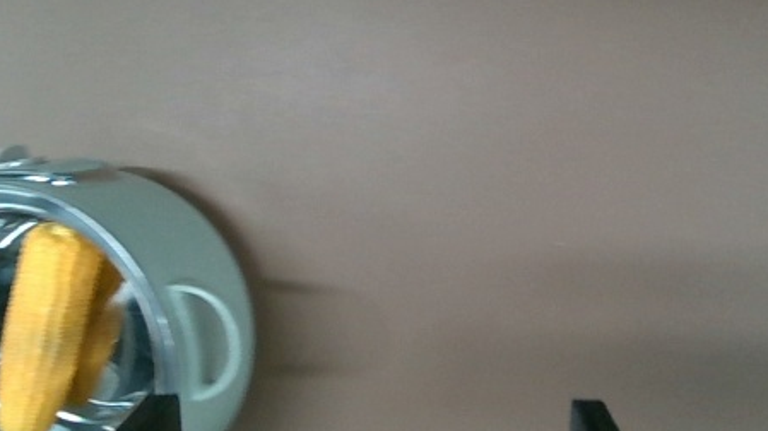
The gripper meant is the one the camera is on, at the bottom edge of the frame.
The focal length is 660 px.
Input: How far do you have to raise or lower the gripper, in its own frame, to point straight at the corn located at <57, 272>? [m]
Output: 0.036 m down.
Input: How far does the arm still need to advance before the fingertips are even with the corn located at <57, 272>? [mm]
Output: Approximately 267 mm.
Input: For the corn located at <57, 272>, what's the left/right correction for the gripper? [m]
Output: 0.228 m to the left.
